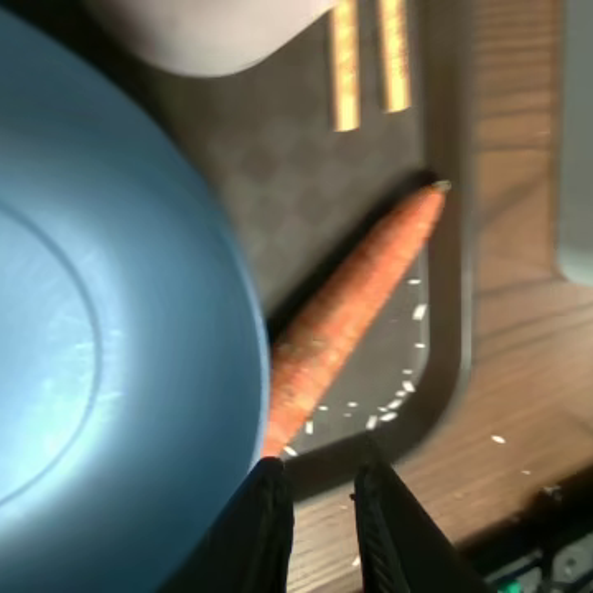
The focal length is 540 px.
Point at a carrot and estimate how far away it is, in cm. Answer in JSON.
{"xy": [315, 346], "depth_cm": 18.7}
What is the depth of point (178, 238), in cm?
15.6
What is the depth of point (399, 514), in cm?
7.3
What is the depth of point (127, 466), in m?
0.175
